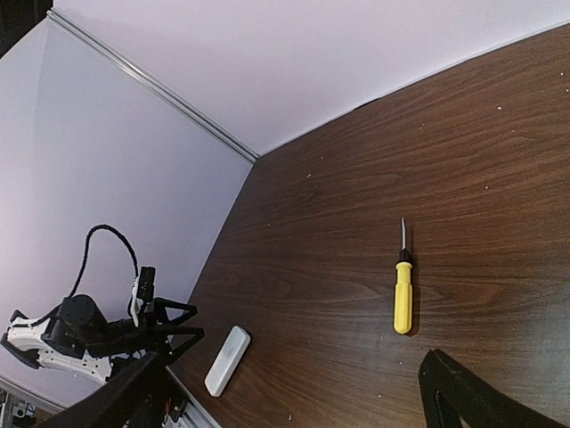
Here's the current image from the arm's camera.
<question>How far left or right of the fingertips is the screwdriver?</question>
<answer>Right by 121 mm</answer>
